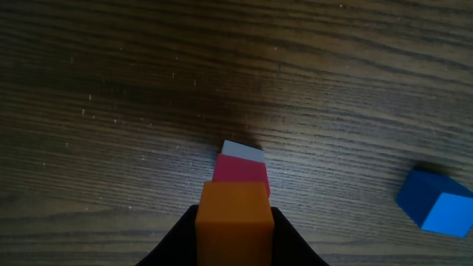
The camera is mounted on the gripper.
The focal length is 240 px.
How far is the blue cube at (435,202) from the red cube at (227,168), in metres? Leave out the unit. 0.118
